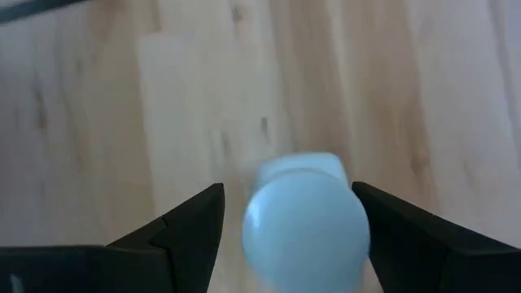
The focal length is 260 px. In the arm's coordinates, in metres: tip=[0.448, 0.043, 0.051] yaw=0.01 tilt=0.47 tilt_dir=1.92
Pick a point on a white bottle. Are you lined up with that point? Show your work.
White bottle: at (305, 220)
Spot straight below the gripper: (287, 195)
Error right in the picture ≈ 0.008 m
Error up in the picture ≈ -0.004 m
Picture right, in the arm's axes = (cos(yaw), sin(yaw)) = (cos(0.01), sin(0.01)) = (1.000, 0.010)
Picture up, in the arm's axes = (-sin(yaw), cos(yaw)) = (-0.010, 1.000)
Move = error right × picture right + error up × picture up = 0.008 × (1.000, 0.010) + (-0.004) × (-0.010, 1.000) = (0.008, -0.004) m
Target = tip + move = (0.448, 0.043) + (0.008, -0.004) = (0.456, 0.039) m
Distance to move = √(0.008² + (-0.004)²) = 0.009 m
Lined up (within 0.02 m)? 0.009 < 0.02, so yes
